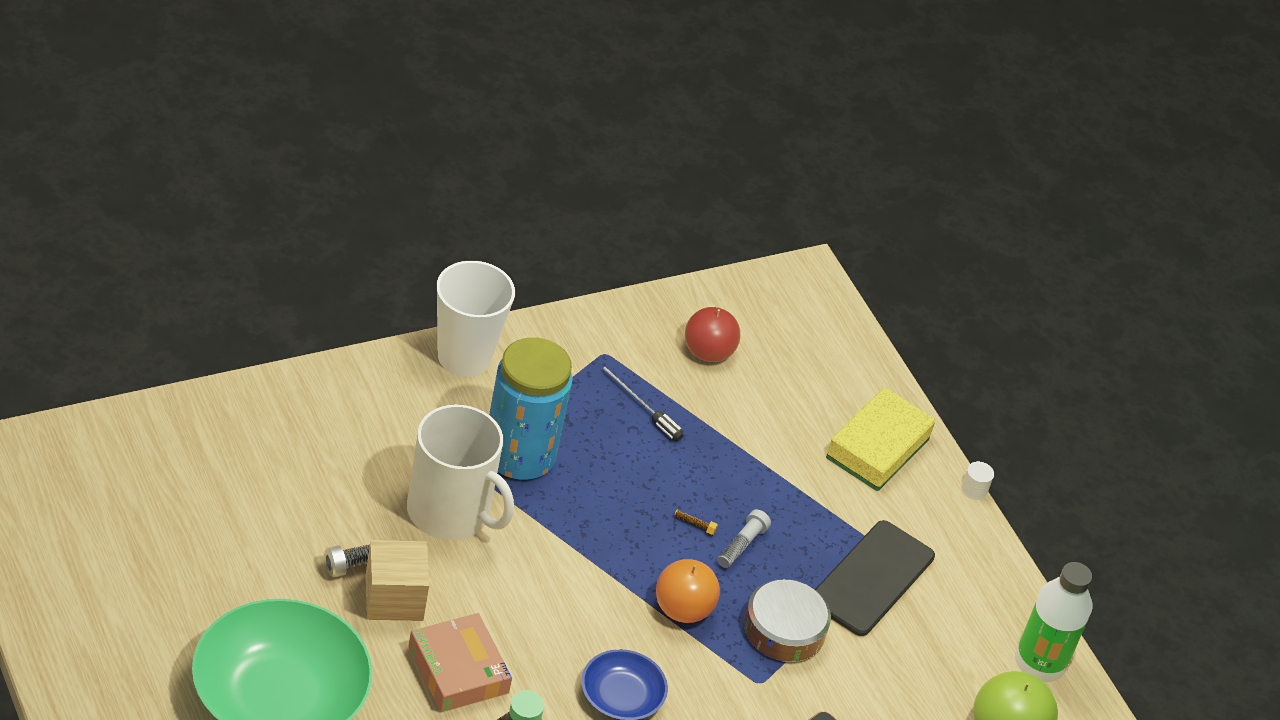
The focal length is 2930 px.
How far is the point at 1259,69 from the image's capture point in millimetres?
5035

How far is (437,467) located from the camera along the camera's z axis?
2919 mm

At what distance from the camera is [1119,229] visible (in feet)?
15.409

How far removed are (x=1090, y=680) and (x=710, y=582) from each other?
40.9 cm

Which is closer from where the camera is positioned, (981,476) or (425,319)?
(981,476)

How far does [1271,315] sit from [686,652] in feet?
6.419

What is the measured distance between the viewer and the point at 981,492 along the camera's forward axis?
123.50 inches

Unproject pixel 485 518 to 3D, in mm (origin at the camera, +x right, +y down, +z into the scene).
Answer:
(-157, 161, 2980)

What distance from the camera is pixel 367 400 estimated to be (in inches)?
122.26

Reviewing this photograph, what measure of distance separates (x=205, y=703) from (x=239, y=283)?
161.9 centimetres

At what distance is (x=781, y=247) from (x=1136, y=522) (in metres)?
0.707

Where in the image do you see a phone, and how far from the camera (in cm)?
(874, 576), 303.7 cm

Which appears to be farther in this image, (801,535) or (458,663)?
(801,535)

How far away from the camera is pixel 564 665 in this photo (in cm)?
290.6

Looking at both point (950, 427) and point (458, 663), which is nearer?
point (458, 663)

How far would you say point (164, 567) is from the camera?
291.1 cm

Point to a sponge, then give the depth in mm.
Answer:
(880,439), 3138 mm

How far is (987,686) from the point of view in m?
2.894

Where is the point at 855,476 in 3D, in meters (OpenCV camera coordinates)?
(0.231, 0.125, 3.138)
